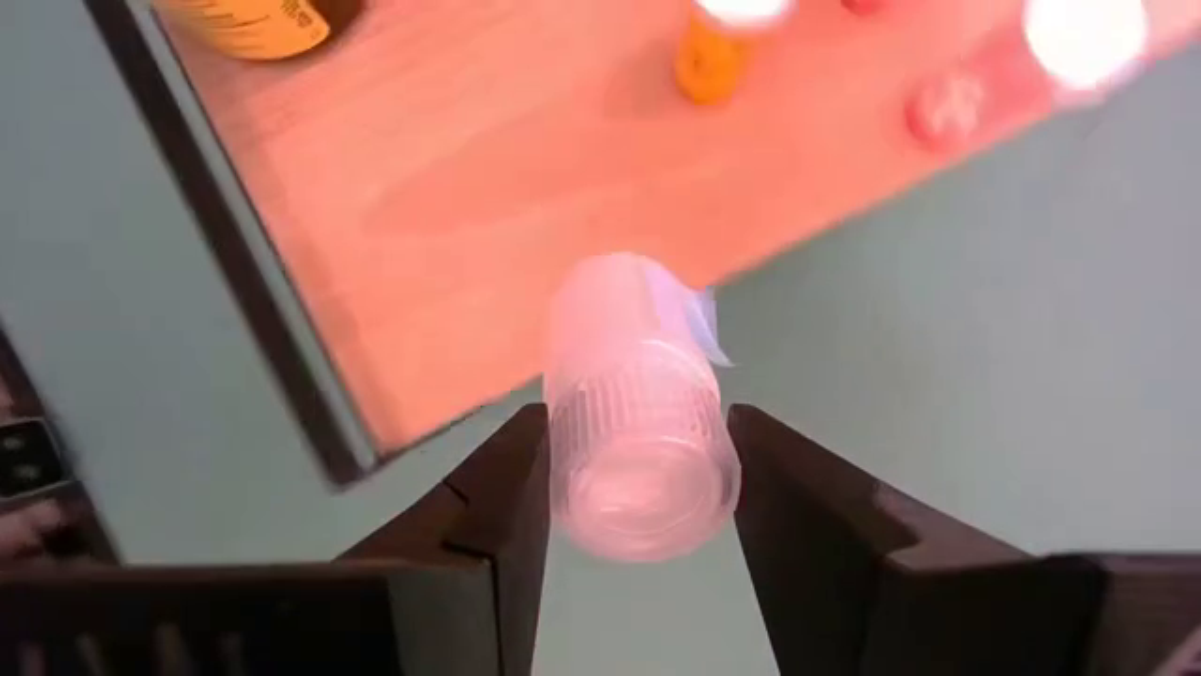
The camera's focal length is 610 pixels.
Width of the small white-capped bottle at pixel (638, 436) please. Tell me briefly.
About 2.9 cm.

Which of these is closer to the viewer: the small white-capped bottle at pixel (638, 436) or the orange bottle at pixel (719, 61)? Tell me briefly.
the small white-capped bottle

Looking at this photo, what's the depth of the shelf at pixel (562, 224)? Answer in a sentence.
I'd estimate 20.5 cm.

